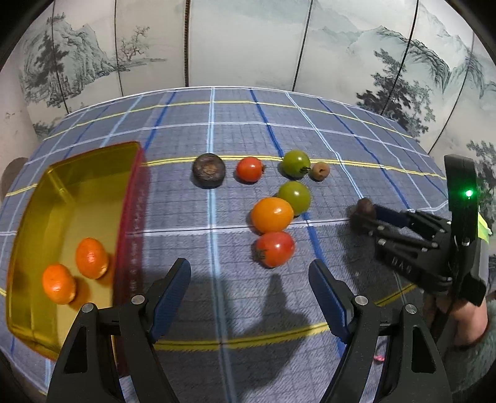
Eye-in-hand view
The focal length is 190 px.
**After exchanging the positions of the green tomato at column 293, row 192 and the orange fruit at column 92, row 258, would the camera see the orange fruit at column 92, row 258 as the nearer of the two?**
No

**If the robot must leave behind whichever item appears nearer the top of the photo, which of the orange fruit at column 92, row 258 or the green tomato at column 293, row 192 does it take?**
The orange fruit

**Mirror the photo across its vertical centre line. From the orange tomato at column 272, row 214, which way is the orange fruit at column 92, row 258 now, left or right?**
Right

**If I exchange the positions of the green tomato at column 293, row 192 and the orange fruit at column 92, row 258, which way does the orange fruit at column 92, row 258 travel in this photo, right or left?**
Right

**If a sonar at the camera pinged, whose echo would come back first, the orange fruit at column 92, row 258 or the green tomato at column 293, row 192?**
The orange fruit

